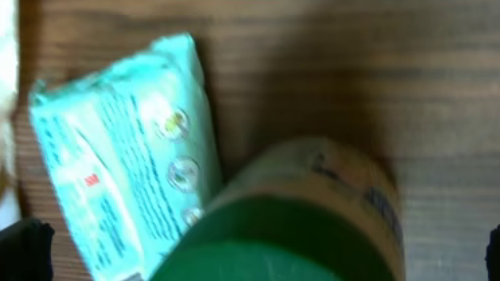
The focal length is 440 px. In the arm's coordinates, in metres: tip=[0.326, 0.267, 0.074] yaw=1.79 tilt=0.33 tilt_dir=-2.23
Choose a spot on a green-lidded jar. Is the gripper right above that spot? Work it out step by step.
Green-lidded jar: pixel (288, 258)
Going straight down, the gripper lands at: (278, 242)
Error right in the image ≈ 0.003 m
Error up in the image ≈ -0.001 m
Image right, in the arm's axes = (cos(yaw), sin(yaw)) = (cos(1.79), sin(1.79)) = (-0.217, 0.976)
Image up, in the arm's axes = (-sin(yaw), cos(yaw)) = (-0.976, -0.217)
Move = error right * image right + error up * image up = 0.003 * (-0.217, 0.976) + (-0.001) * (-0.976, -0.217) = (0.000, 0.003) m
New position = tip + move = (0.326, 0.267) + (0.000, 0.003) = (0.326, 0.270) m
Distance to move = sqrt(0.000^2 + 0.003^2) = 0.003 m
Lined up (within 0.02 m)? 0.003 < 0.02, so yes
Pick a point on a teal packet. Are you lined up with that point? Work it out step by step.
Teal packet: pixel (124, 120)
Going straight down, the gripper lands at: (278, 242)
Error right in the image ≈ -0.070 m
Error up in the image ≈ 0.009 m
Image right, in the arm's axes = (cos(yaw), sin(yaw)) = (cos(1.79), sin(1.79)) = (-0.217, 0.976)
Image up, in the arm's axes = (-sin(yaw), cos(yaw)) = (-0.976, -0.217)
Move = error right * image right + error up * image up = -0.070 * (-0.217, 0.976) + 0.009 * (-0.976, -0.217) = (0.006, -0.070) m
New position = tip + move = (0.326, 0.267) + (0.006, -0.070) = (0.332, 0.197) m
Distance to move = sqrt(0.006^2 + (-0.070)^2) = 0.070 m
Lined up (within 0.02 m)? 0.070 >= 0.02, so no
